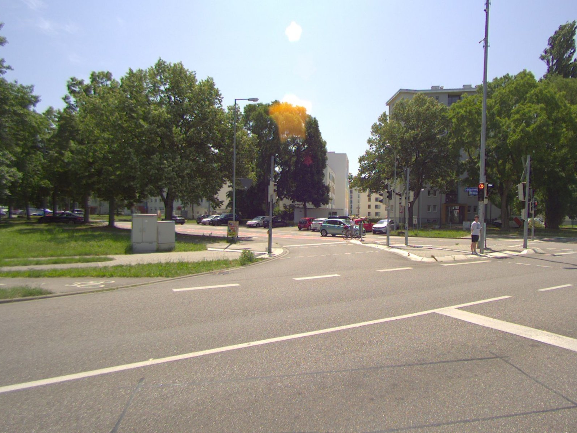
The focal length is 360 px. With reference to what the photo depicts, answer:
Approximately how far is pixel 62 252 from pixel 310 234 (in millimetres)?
18006

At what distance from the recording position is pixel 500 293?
693cm

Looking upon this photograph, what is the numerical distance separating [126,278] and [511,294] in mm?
8620

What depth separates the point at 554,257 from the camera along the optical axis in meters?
13.2

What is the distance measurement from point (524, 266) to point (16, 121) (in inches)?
1705

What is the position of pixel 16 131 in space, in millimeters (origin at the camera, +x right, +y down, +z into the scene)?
(-29571, -8871, 40549)

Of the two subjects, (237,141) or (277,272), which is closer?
(277,272)

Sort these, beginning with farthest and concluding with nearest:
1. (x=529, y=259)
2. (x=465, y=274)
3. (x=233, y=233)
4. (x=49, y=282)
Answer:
(x=233, y=233) → (x=529, y=259) → (x=465, y=274) → (x=49, y=282)

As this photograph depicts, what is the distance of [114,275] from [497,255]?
543 inches

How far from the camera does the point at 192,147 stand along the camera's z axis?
26224 millimetres

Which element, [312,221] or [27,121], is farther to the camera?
[312,221]

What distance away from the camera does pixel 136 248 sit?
16.4m

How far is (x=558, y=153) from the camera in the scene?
39.1 metres

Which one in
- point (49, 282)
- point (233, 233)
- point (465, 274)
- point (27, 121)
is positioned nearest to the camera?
point (49, 282)

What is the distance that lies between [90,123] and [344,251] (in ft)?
56.2

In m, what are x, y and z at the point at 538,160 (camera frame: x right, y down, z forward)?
(27.07, -5.90, 37.00)

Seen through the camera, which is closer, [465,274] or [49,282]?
[49,282]

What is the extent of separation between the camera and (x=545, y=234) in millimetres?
30451

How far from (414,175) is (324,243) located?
106 feet

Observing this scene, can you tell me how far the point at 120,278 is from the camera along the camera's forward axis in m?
8.88

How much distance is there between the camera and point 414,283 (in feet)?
26.3

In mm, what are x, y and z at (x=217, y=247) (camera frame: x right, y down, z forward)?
(-3472, 1450, 17649)

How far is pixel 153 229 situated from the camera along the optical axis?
16.7 m
